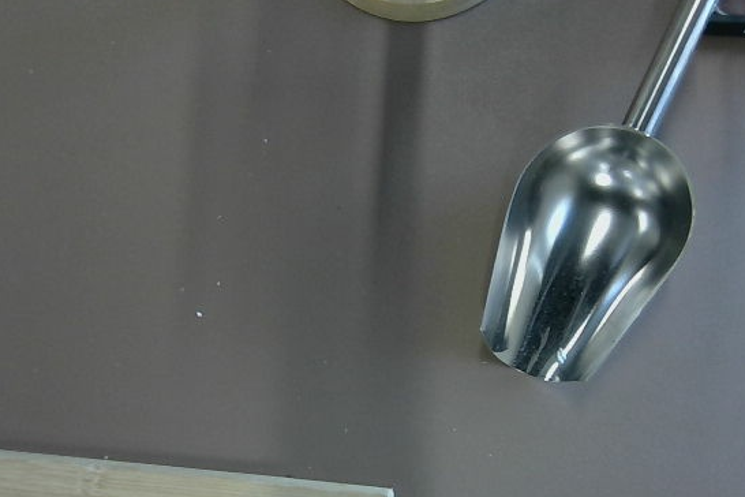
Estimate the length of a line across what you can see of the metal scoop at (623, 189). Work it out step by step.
Actual size: about 9.0 cm
Edges: (552, 140), (688, 234)
Size in the image = sqrt((688 - 552)^2 + (234 - 140)^2) = 165 px
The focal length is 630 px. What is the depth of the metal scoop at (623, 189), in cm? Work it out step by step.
Distance from the camera = focal length * actual size / size in the image = 630 * 9.0 / 165 = 34.4 cm
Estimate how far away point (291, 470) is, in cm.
39.6
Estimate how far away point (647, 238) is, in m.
0.353
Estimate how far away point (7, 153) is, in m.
0.421
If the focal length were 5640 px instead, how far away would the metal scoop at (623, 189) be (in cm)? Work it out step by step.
Distance from the camera = focal length * actual size / size in the image = 5640 * 9.0 / 165 = 307.6 cm
